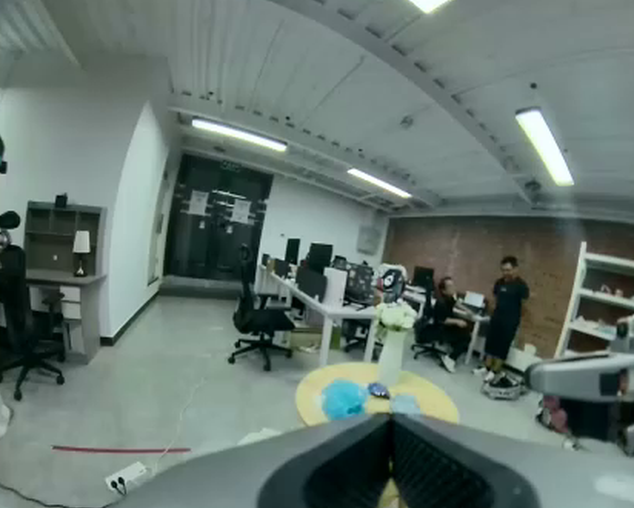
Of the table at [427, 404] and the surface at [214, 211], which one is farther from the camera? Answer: The surface at [214, 211].
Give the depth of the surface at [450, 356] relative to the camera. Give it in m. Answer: 2.719 m.
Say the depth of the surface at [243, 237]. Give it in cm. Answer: 506.4 cm.
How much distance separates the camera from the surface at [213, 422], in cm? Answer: 131.6 cm.
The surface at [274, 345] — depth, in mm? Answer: 2477 mm.
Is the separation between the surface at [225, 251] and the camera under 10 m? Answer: Yes.
